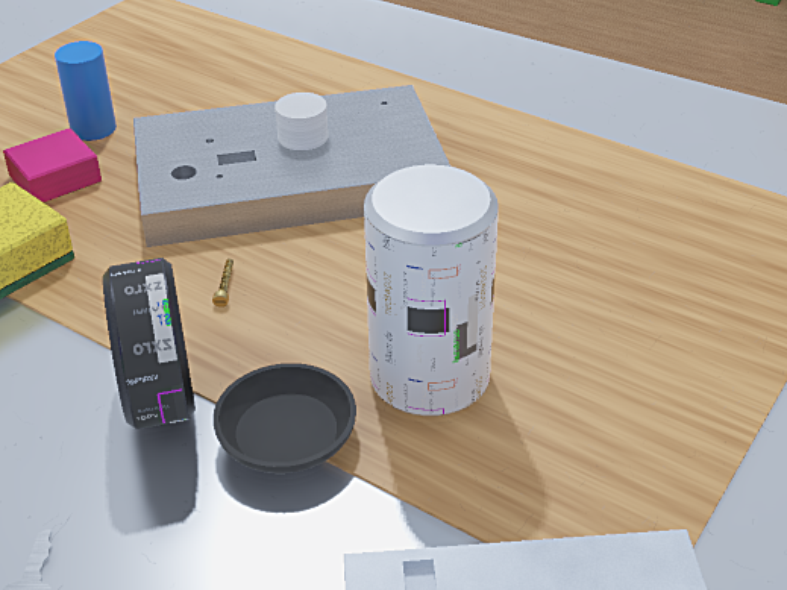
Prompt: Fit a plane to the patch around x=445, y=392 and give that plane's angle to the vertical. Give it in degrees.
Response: Approx. 0 deg

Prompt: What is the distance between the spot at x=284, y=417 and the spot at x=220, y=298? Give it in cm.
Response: Approx. 10.5 centimetres

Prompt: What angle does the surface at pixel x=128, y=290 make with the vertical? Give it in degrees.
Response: Approx. 81 deg

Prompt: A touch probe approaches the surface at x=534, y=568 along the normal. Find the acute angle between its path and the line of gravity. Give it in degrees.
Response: Approx. 0 deg

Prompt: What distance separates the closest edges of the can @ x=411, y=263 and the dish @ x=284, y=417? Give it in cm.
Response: Approx. 1.7 centimetres

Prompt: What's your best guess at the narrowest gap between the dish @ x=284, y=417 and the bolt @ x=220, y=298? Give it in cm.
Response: Approx. 7.5 centimetres

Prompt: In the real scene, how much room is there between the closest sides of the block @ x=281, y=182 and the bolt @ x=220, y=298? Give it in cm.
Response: Approx. 3.2 centimetres

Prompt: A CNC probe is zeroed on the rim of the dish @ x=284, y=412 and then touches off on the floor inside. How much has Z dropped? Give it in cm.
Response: Approx. 1.3 centimetres

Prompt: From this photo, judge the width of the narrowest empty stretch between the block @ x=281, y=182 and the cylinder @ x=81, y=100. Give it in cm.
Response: Approx. 3.0 centimetres

